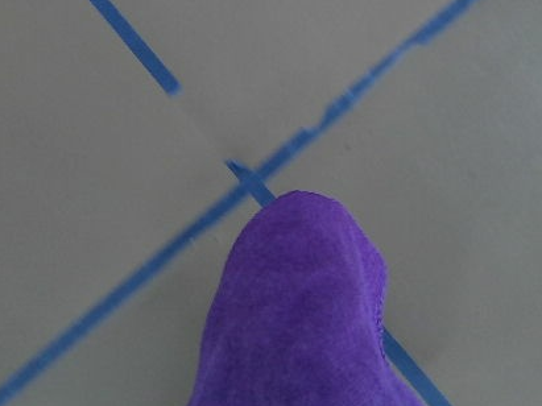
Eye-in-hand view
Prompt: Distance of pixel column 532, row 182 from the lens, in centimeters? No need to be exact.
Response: about 36 cm

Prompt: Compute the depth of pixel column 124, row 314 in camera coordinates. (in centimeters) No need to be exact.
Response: about 37 cm

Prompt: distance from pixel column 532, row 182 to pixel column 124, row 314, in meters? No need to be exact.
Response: about 0.25 m

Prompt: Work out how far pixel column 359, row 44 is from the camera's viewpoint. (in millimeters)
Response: about 368 mm

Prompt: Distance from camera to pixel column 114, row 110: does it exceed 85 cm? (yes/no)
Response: no

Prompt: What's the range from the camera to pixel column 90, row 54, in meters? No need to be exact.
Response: about 0.38 m

